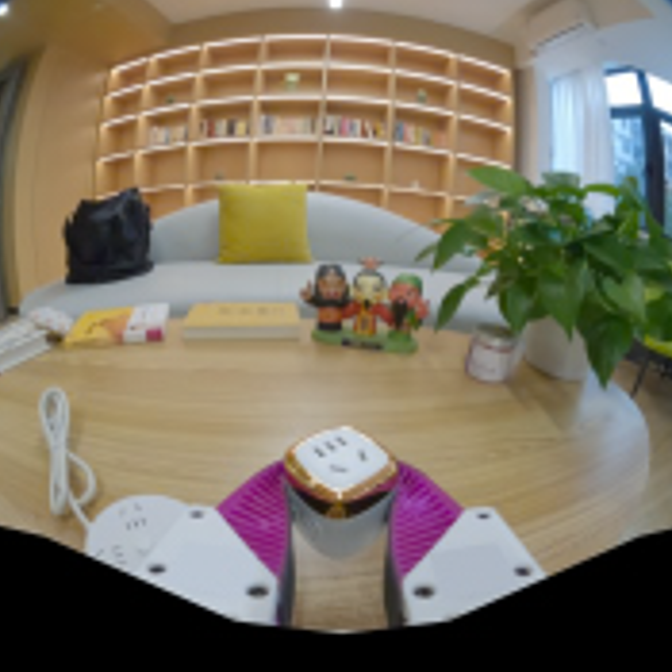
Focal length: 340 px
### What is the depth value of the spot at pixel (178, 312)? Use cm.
approx. 87.9 centimeters

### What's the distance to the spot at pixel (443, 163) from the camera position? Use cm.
approx. 258.6 centimeters

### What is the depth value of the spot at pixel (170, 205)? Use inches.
approx. 101.6 inches

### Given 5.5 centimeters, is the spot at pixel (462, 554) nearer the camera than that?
no

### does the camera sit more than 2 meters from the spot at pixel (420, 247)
no

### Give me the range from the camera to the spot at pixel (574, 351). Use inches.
approx. 17.1 inches

